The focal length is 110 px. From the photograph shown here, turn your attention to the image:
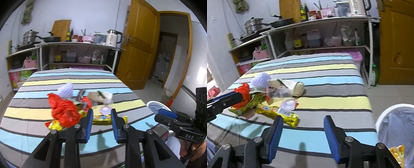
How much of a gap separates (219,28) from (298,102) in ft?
5.296

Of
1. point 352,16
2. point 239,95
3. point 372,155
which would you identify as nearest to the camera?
point 372,155

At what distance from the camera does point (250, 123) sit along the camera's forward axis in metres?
0.228

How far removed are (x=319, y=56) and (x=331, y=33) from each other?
930 millimetres

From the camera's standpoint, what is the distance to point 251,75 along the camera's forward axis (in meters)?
0.523

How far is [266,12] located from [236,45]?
2.190ft

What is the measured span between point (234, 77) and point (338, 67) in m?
1.552

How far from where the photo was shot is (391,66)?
94.2cm

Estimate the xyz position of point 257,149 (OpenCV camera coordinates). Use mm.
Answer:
(-37, 46, 62)

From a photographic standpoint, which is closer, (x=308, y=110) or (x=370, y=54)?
(x=308, y=110)

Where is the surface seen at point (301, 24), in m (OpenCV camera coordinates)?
(-0.080, -0.590, 0.984)

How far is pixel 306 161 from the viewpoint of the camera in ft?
0.458

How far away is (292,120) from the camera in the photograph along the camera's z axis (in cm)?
20.9

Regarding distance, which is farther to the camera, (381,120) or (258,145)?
(381,120)

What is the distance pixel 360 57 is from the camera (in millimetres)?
1010

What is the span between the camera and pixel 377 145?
0.218 feet

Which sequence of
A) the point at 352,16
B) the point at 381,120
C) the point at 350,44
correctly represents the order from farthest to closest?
the point at 350,44 > the point at 352,16 > the point at 381,120

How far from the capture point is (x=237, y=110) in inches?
9.68

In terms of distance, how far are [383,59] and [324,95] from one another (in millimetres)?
1024

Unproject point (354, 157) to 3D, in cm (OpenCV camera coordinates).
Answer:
(3.0, 4.7, 5.7)

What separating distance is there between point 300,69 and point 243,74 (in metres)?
1.408

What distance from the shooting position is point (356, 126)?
0.598 ft

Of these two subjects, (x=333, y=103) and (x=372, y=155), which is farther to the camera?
(x=333, y=103)
